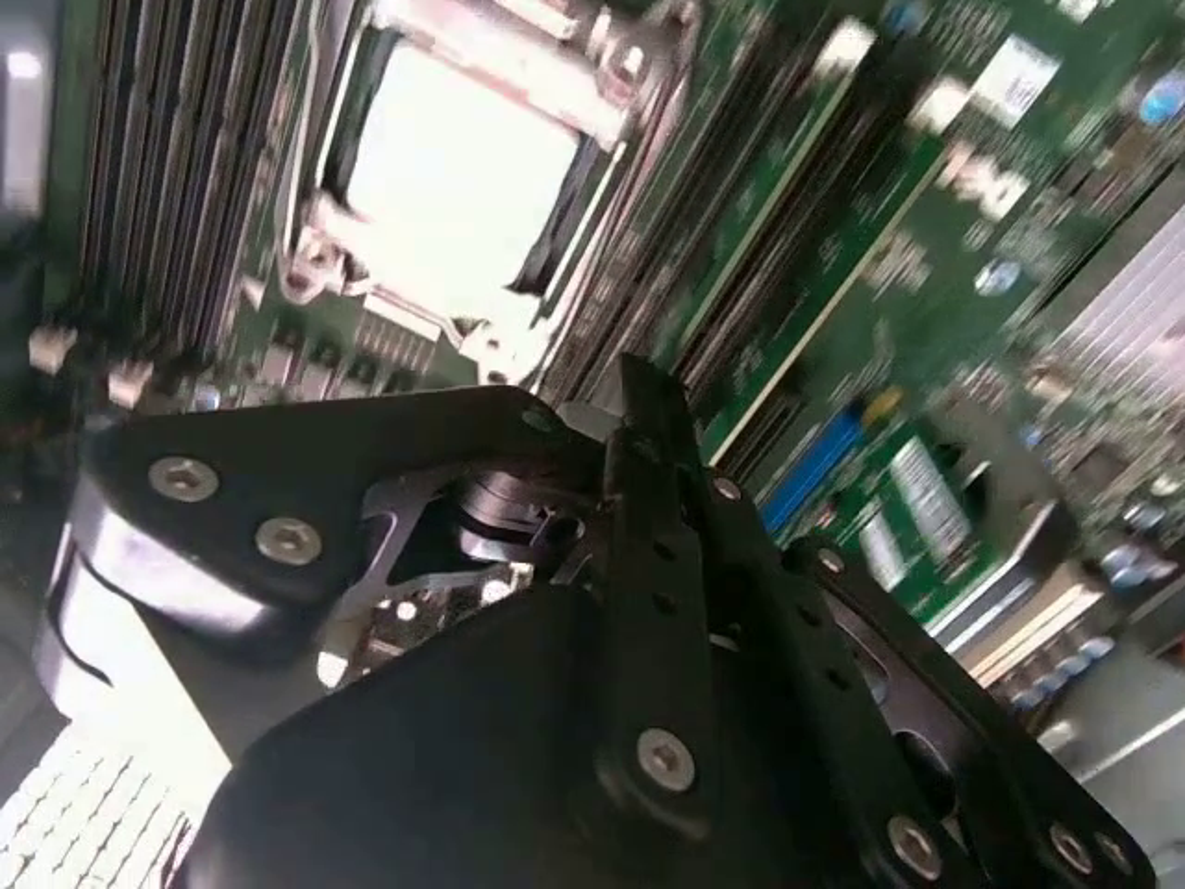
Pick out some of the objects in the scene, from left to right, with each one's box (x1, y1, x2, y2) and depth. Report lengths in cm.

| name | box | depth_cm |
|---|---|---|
| black memory slot | [72, 9, 122, 298] | 15.7 |
| black memory slot | [81, 0, 141, 315] | 16.0 |
| black memory slot | [104, 4, 163, 322] | 17.1 |
| black memory slot | [126, 4, 193, 346] | 16.2 |
| black memory slot | [146, 0, 239, 352] | 16.1 |
| black memory slot | [165, 0, 267, 352] | 17.1 |
| black memory slot | [196, 4, 298, 359] | 15.4 |
| black memory slot | [546, 20, 778, 400] | 18.1 |
| black memory slot | [580, 19, 833, 398] | 15.4 |
| green circuit board | [652, 0, 1185, 545] | 17.2 |
| green ram module | [654, 70, 855, 365] | 15.8 |
| black memory slot | [678, 46, 917, 415] | 17.5 |
| green ram module | [702, 133, 942, 461] | 14.7 |
| black memory slot | [717, 382, 805, 485] | 18.5 |
| blue expansion slot | [761, 406, 865, 533] | 18.9 |
| silver heat sink | [1044, 172, 1185, 407] | 16.2 |

